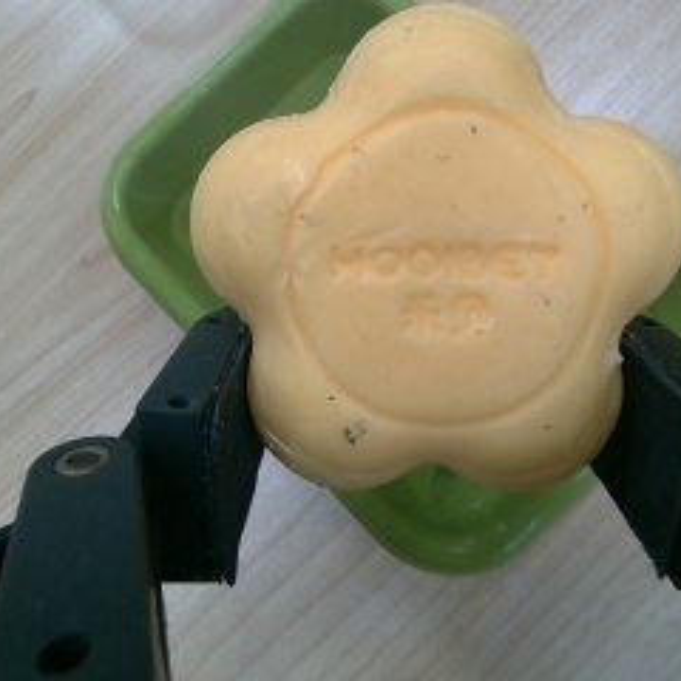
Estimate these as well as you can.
Q: To grasp the orange flower-shaped soap bar, what opening width is needed? Reply in plain English.
A: roughly 5.4 cm
Q: Estimate the camera's range to the orange flower-shaped soap bar. Reply in plain English.
A: It's roughly 6.3 cm from the lens.
Q: Checking: how far is the green dish at <455, 526> from the orange flower-shaped soap bar at <441, 228>? Reply in plain English.
A: My estimate is 7.9 cm.
